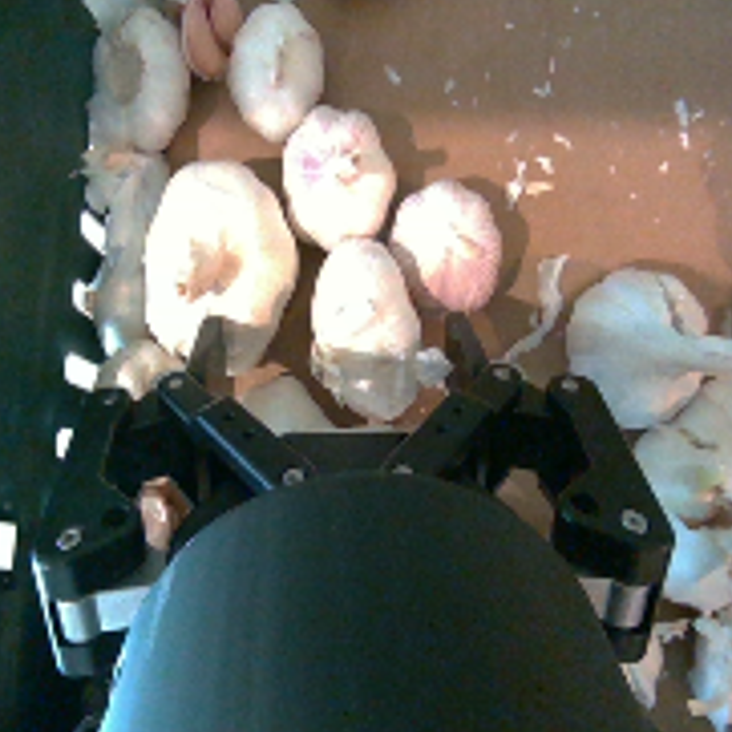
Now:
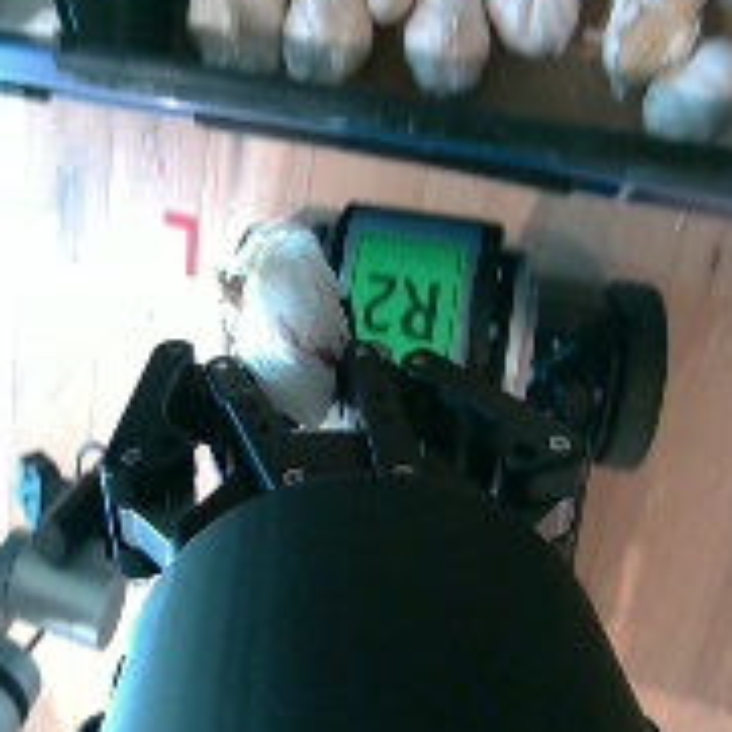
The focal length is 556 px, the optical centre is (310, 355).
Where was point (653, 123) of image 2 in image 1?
out of view
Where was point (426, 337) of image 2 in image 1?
out of view
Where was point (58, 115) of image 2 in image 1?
out of view
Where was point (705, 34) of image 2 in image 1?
out of view
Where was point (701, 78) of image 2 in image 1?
out of view
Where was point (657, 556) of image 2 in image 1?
out of view
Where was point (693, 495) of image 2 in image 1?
out of view
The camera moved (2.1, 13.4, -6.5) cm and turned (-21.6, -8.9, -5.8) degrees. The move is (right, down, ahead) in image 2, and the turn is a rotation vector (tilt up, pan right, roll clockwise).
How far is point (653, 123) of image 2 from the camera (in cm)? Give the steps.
In image 1: out of view, so can't triangulate
Estimated depth ~ 24.5 cm
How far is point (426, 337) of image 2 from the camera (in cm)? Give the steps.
In image 1: out of view, so can't triangulate
Estimated depth ~ 35.0 cm
